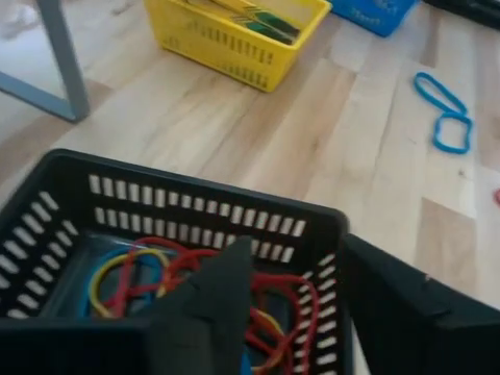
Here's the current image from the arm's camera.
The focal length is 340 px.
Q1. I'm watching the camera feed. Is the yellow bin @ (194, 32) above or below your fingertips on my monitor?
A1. above

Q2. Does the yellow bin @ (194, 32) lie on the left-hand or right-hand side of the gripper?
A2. left

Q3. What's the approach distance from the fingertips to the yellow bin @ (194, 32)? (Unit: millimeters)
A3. 226

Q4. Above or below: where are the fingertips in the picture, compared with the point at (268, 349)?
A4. above

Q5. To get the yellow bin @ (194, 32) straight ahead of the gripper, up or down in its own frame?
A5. up

